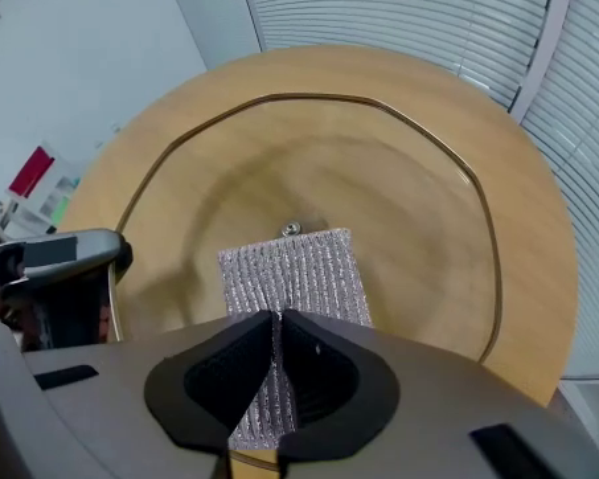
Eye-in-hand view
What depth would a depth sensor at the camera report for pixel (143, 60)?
38.2 inches or so.

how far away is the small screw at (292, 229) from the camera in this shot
Maybe 7.6 inches.

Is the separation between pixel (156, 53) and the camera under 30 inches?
no

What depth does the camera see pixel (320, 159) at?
Pixel (320, 159) sits about 9.0 inches away.

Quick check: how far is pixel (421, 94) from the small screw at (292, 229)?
Around 13.0 inches.

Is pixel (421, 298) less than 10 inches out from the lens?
yes

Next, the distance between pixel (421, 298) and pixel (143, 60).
Estimated: 87.2 inches.

